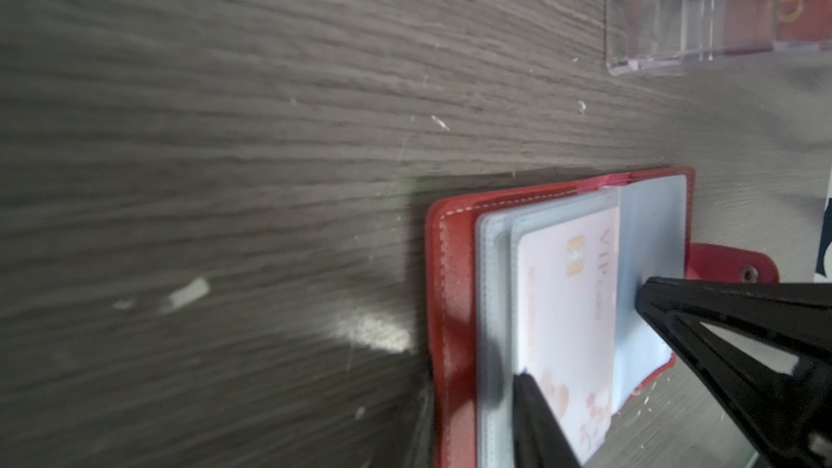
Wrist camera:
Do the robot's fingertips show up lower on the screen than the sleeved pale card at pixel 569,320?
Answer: Yep.
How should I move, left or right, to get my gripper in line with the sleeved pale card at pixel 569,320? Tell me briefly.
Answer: Going by the photo, right.
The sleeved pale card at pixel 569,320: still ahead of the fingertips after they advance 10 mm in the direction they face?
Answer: Yep.
